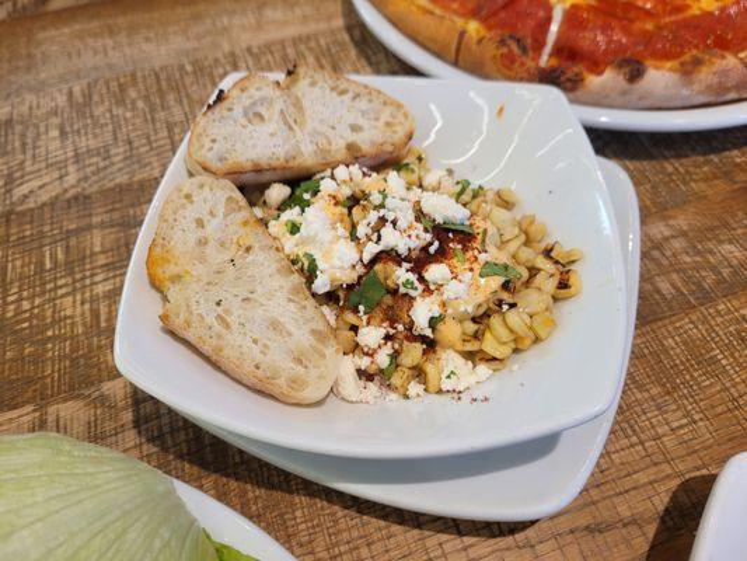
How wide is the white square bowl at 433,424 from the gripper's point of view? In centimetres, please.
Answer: 16.9 cm.
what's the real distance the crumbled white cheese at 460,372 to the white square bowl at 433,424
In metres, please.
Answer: 0.027 m.
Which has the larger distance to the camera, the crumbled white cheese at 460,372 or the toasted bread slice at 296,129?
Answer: The toasted bread slice.
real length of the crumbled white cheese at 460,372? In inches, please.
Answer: 0.7 in.
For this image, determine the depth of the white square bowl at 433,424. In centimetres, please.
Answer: 35.2 cm.
